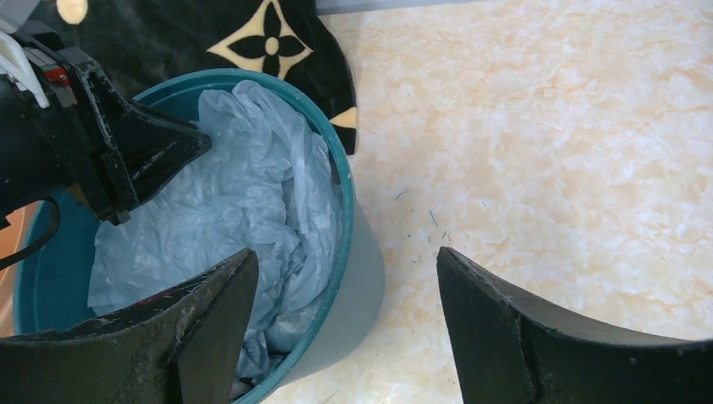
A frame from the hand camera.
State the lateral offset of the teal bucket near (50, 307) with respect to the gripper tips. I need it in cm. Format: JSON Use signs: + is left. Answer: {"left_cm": 21.4}
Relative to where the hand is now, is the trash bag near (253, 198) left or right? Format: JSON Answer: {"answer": "left"}
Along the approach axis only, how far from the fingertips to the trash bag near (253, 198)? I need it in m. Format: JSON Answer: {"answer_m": 0.112}
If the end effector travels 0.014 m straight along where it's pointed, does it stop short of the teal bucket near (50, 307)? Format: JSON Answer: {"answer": true}
